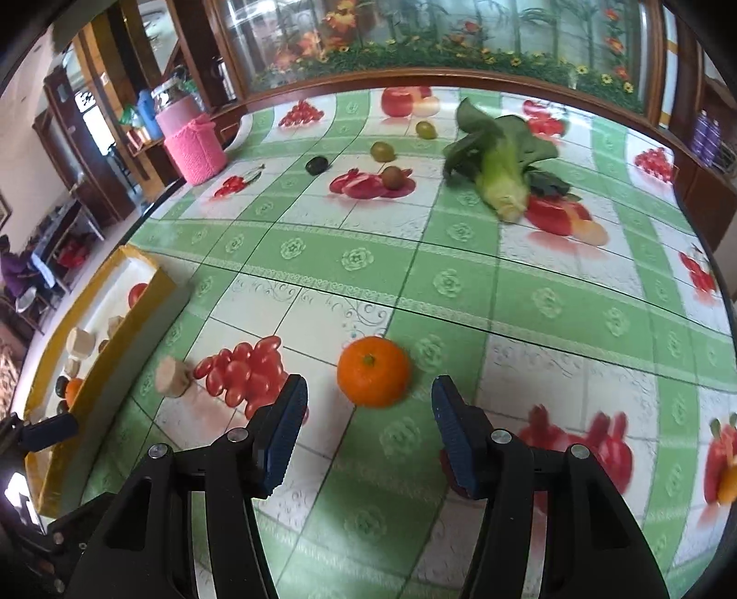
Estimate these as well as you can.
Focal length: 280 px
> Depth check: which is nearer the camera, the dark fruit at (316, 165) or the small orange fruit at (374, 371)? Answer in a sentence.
Comparing the dark fruit at (316, 165) and the small orange fruit at (374, 371), the smaller distance from the camera belongs to the small orange fruit.
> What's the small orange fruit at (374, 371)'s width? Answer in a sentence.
A grasp on the small orange fruit at (374, 371) requires a jaw opening of about 3.4 cm.
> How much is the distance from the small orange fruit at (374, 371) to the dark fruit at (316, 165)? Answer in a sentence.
Going straight from the small orange fruit at (374, 371) to the dark fruit at (316, 165) covers 25.1 cm.
